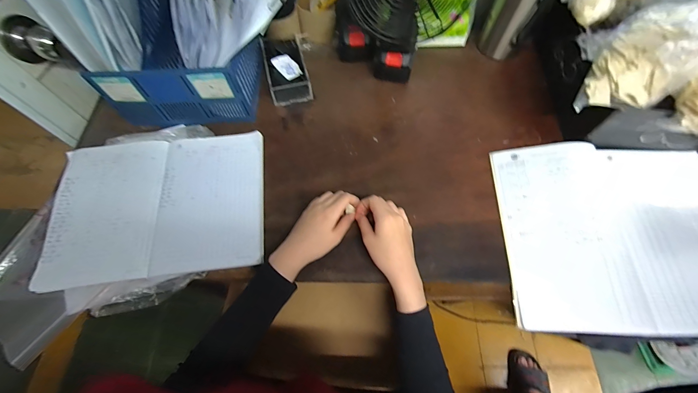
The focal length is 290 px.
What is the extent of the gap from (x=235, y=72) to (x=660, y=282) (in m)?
0.735

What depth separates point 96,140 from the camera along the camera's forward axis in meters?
0.548

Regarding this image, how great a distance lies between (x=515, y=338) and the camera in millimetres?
1039

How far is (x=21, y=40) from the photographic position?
473 mm

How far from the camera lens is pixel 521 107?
0.588 m

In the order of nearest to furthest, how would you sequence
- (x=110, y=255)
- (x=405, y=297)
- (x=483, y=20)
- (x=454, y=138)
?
(x=405, y=297) → (x=110, y=255) → (x=454, y=138) → (x=483, y=20)

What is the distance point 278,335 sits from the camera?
572 millimetres

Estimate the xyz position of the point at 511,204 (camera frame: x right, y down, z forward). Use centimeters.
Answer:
(27.1, 1.3, 49.2)

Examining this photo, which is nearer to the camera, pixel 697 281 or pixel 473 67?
pixel 697 281

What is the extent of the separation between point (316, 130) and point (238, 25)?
21.0cm

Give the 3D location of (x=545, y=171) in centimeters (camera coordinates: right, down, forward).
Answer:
(32.8, -4.2, 49.1)

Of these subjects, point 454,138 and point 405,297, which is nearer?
point 405,297

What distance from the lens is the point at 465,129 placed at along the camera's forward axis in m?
0.568

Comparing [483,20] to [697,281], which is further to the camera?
[483,20]

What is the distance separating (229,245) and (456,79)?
1.829 feet

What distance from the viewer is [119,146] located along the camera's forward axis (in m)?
0.529

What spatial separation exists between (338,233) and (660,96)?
514mm

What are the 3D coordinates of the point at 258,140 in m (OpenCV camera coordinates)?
(-0.170, -0.105, 0.555)

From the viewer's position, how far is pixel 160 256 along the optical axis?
17.93 inches

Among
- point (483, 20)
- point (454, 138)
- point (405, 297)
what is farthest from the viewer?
point (483, 20)

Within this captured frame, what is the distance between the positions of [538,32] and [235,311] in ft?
2.532

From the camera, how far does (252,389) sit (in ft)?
1.334

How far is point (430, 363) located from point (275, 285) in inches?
9.55
